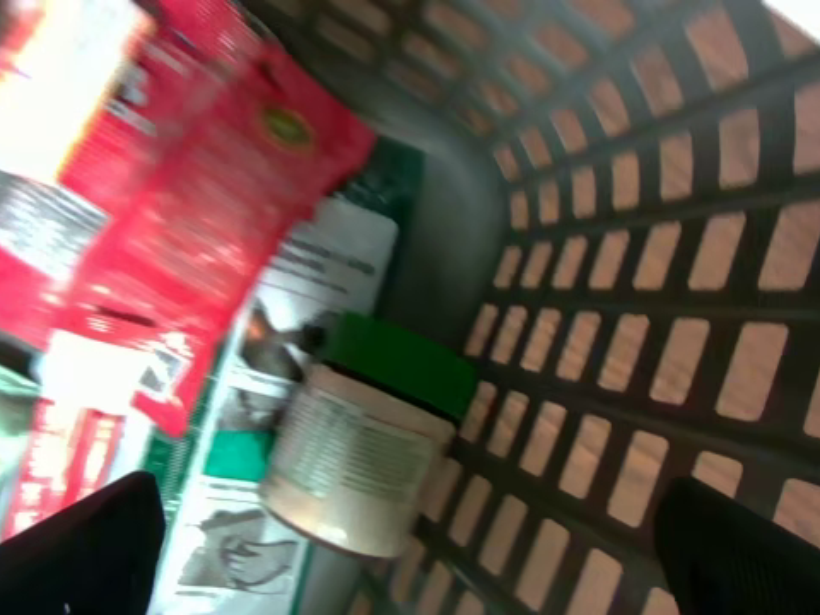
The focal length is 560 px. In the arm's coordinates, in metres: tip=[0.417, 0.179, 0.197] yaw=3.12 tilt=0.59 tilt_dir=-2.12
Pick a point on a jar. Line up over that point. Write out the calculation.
Jar: pixel (380, 404)
Where the gripper would land: (297, 406)
Gap right in the picture ≈ 0.029 m
Gap up in the picture ≈ 0.003 m
Picture right, in the arm's axes = (cos(yaw), sin(yaw)) = (cos(3.12), sin(3.12)) = (-1.000, 0.022)
Picture up, in the arm's axes = (-sin(yaw), cos(yaw)) = (-0.022, -1.000)
Move = gap right * picture right + gap up * picture up = 0.029 * (-1.000, 0.022) + 0.003 * (-0.022, -1.000) = (-0.029, -0.002) m
New position = tip + move = (0.417, 0.179) + (-0.029, -0.002) = (0.388, 0.177) m
Length of the move = sqrt((-0.029)^2 + (-0.002)^2) = 0.029 m
Lined up before moving (within 0.02 m)? 0.029 >= 0.02, so no
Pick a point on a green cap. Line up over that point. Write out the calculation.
Green cap: pixel (385, 352)
Where the gripper would land: (297, 406)
Gap right in the picture ≈ 0.033 m
Gap up in the picture ≈ 0.022 m
Picture right, in the arm's axes = (cos(yaw), sin(yaw)) = (cos(3.12), sin(3.12)) = (-1.000, 0.022)
Picture up, in the arm's axes = (-sin(yaw), cos(yaw)) = (-0.022, -1.000)
Move = gap right * picture right + gap up * picture up = 0.033 * (-1.000, 0.022) + 0.022 * (-0.022, -1.000) = (-0.033, -0.021) m
New position = tip + move = (0.417, 0.179) + (-0.033, -0.021) = (0.384, 0.158) m
Length of the move = sqrt((-0.033)^2 + (-0.021)^2) = 0.039 m
Lined up before moving (within 0.02 m)? 0.039 >= 0.02, so no
